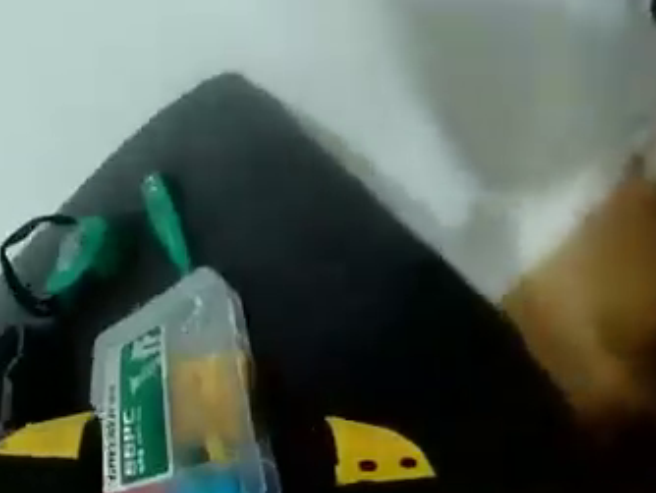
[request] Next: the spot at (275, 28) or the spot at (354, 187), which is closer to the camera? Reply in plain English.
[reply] Pretty sure it's the spot at (354, 187).
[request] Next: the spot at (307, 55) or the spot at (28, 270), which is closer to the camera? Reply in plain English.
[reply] Pretty sure it's the spot at (28, 270).
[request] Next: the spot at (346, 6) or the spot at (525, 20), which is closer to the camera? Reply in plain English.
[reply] Pretty sure it's the spot at (346, 6).
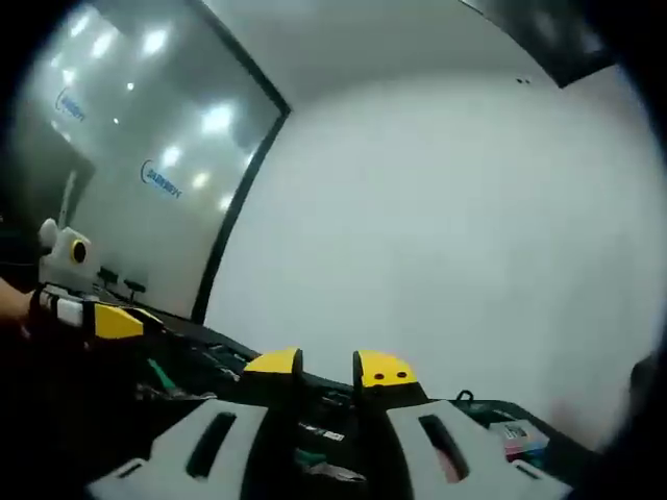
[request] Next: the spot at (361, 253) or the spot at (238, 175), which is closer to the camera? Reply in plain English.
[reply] Pretty sure it's the spot at (361, 253).
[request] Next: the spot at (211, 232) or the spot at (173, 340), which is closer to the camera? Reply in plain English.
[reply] Pretty sure it's the spot at (173, 340).
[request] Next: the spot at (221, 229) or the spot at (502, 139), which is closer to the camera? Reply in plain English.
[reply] Pretty sure it's the spot at (502, 139).
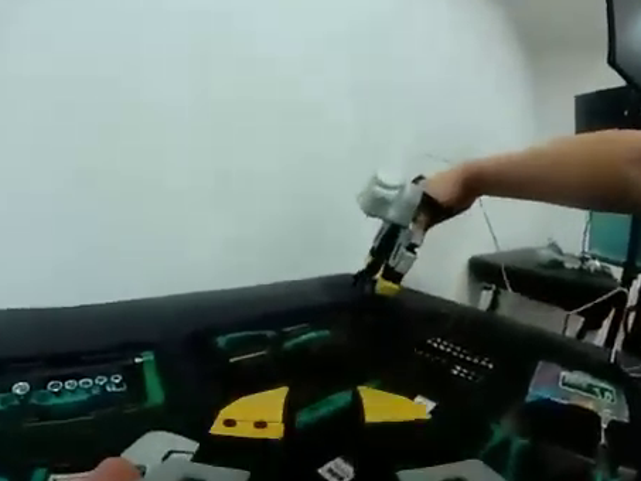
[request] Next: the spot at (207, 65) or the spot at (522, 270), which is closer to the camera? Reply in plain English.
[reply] Pretty sure it's the spot at (207, 65).
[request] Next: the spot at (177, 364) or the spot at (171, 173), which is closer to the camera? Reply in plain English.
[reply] Pretty sure it's the spot at (177, 364).
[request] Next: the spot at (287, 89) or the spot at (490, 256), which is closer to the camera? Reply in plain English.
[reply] Pretty sure it's the spot at (287, 89).
